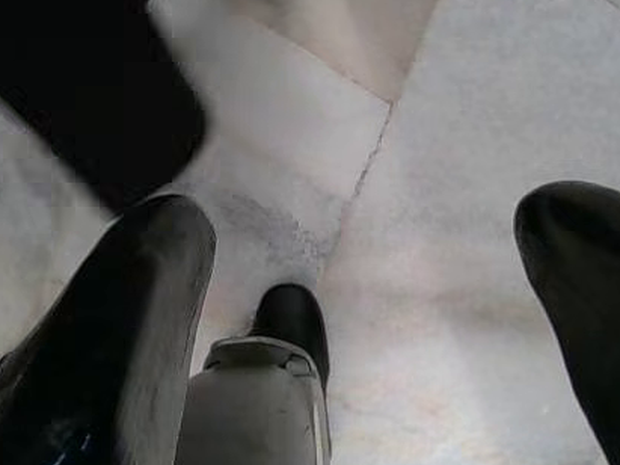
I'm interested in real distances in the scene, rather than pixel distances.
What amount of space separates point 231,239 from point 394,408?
0.772 ft

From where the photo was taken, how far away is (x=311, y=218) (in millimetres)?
614

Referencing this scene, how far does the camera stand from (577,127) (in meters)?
0.612

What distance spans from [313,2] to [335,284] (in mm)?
286

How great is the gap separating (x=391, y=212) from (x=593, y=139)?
0.210 metres

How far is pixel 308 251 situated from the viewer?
61.5 cm

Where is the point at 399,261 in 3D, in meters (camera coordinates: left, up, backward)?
(-0.088, -0.028, -0.615)

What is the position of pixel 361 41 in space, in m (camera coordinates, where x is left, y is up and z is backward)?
(-0.052, 0.193, -0.610)

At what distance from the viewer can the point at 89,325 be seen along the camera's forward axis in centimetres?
6.2

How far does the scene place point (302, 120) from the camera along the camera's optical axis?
612 millimetres

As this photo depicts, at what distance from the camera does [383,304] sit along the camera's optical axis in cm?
61.8

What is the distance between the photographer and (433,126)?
24.06 inches

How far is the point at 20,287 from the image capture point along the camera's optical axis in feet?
2.042

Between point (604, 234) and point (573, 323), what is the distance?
0.015m
